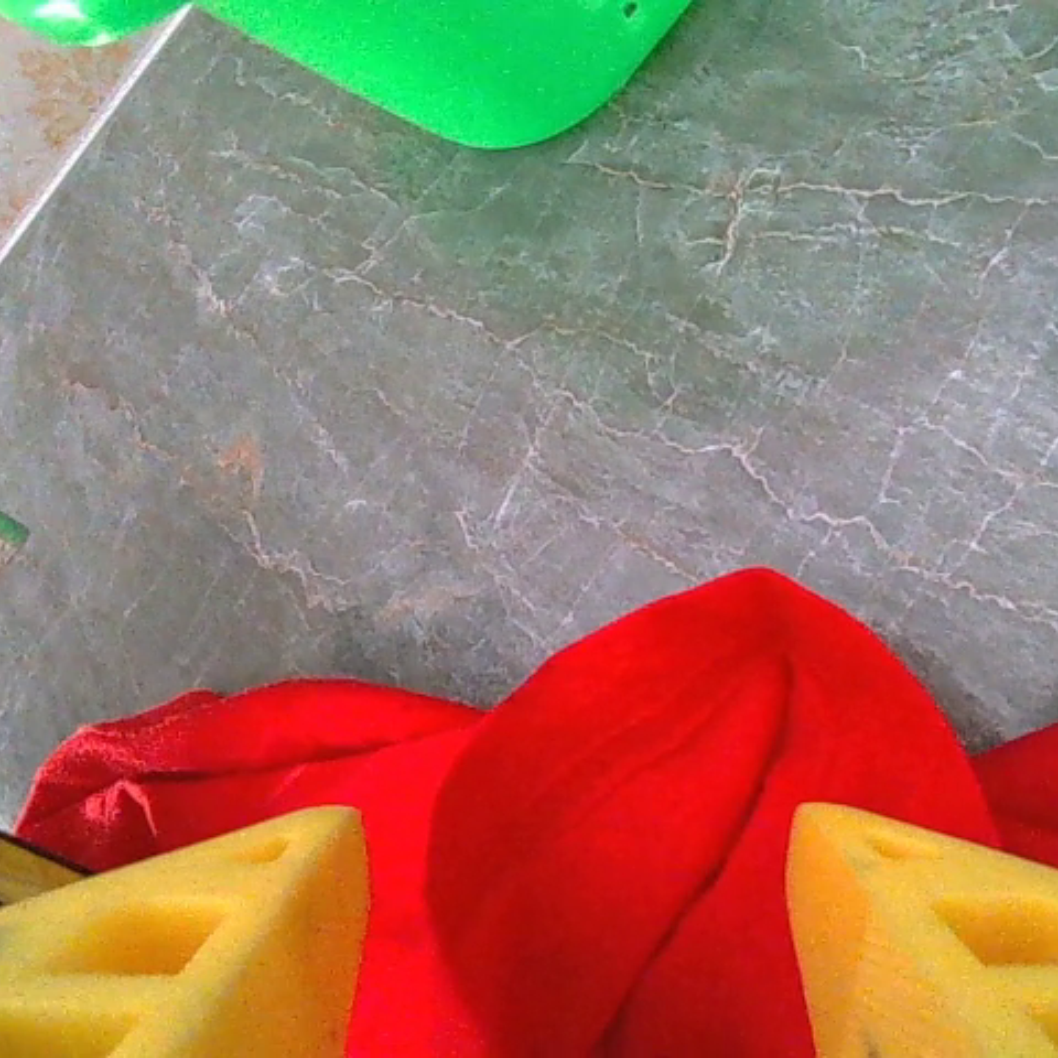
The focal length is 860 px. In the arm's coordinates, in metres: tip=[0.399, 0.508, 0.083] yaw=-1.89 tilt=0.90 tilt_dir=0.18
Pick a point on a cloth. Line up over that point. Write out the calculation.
Cloth: at (576, 843)
Spot straight below the gripper: (681, 834)
Gap right in the image ≈ -0.013 m
Gap up in the image ≈ -0.001 m
Image right, in the arm's axes = (cos(yaw), sin(yaw)) = (cos(-1.89), sin(-1.89)) = (-0.314, -0.949)
Image up, in the arm's axes = (-sin(yaw), cos(yaw)) = (0.949, -0.314)
Move = gap right × image right + gap up × image up = -0.013 × (-0.314, -0.949) + (-0.001) × (0.949, -0.314) = (0.003, 0.013) m
New position = tip + move = (0.399, 0.508) + (0.003, 0.013) = (0.402, 0.521) m
Distance to move = √(0.003² + 0.013²) = 0.013 m
Lined up to begin with (within 0.02 m)? 0.013 < 0.02, so yes
